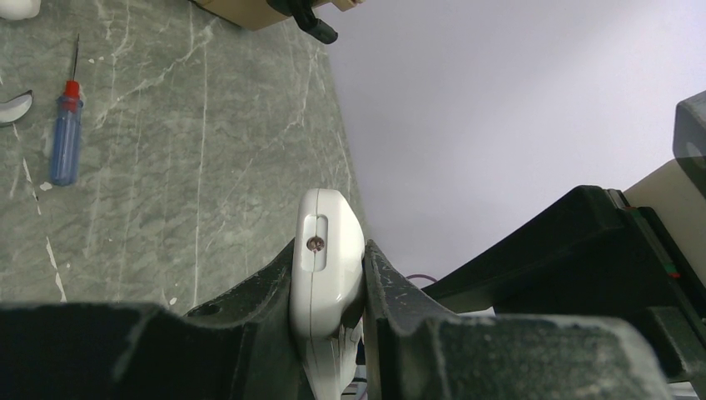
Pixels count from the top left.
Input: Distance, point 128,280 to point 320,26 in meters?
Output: 0.319 m
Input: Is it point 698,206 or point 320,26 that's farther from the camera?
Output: Point 320,26
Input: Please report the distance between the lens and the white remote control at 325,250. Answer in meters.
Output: 0.103 m
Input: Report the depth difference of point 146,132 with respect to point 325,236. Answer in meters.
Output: 0.244 m
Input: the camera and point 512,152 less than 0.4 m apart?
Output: No
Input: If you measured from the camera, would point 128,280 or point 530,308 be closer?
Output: Point 530,308
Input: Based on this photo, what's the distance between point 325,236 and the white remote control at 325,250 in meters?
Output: 0.005 m
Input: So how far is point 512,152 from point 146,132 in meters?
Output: 0.630 m
